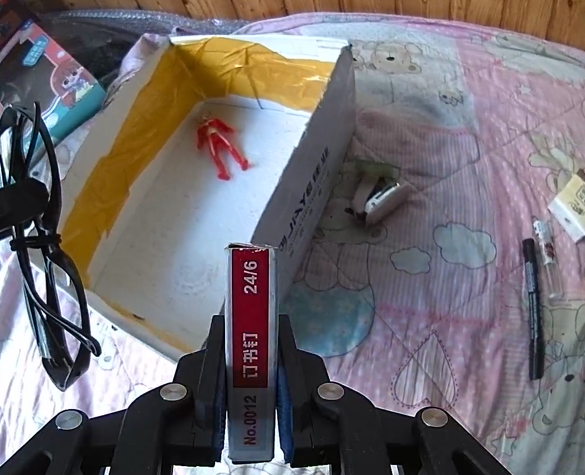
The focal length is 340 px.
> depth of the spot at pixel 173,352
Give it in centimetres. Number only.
19.2
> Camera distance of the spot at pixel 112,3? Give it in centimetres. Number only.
48.3
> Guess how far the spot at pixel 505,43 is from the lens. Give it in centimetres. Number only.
41.0
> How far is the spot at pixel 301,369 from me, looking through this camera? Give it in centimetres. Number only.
8.5
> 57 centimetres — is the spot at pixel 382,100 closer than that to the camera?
yes
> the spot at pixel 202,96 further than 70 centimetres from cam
no
